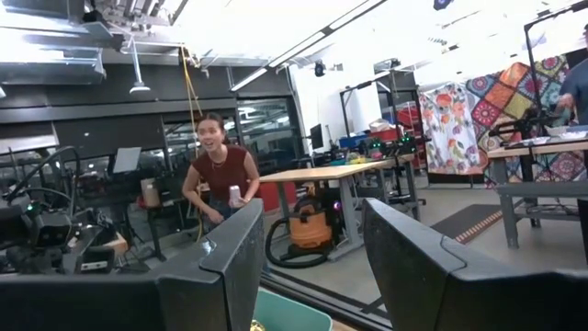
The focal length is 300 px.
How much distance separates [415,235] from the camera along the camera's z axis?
0.249ft

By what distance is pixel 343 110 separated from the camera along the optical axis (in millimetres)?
5162

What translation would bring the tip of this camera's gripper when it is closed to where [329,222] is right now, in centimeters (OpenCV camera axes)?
(40.1, 64.0, 323.2)

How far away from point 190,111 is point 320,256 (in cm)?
303.3

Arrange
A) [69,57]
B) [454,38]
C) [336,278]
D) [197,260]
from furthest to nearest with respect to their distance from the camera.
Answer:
[454,38] → [69,57] → [336,278] → [197,260]

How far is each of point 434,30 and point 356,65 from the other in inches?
49.42

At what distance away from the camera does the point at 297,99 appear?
539.8 cm

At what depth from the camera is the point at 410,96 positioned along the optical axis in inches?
173.93

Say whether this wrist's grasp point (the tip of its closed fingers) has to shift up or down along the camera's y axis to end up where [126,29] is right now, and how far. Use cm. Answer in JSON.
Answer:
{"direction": "up", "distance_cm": 153.4}

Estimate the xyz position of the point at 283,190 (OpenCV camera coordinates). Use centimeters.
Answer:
(-11.3, 33.5, 375.0)

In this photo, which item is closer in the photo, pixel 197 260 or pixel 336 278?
pixel 197 260

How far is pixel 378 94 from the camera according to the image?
4.572 meters

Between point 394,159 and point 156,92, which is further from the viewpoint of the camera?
point 156,92

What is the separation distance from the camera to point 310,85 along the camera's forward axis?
17.500ft

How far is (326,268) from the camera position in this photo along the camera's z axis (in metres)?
2.811

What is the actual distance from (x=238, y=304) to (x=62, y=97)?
4946 millimetres

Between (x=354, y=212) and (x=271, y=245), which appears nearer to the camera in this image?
(x=354, y=212)

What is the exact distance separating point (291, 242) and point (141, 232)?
1.982m

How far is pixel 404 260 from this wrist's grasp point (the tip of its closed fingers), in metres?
0.038

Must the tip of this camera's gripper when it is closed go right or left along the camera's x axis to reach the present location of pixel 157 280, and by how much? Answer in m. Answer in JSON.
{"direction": "left", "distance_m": 0.026}

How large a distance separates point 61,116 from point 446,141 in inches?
201.96

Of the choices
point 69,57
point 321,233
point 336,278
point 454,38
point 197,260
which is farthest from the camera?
point 454,38

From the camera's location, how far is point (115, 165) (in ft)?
11.638

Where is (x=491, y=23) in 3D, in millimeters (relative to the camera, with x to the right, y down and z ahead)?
(2685, -1888, 3974)

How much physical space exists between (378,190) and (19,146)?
171.06 inches

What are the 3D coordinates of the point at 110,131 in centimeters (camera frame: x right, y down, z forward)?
(-250.8, -44.1, 409.4)

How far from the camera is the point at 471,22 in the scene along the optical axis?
13.456 ft
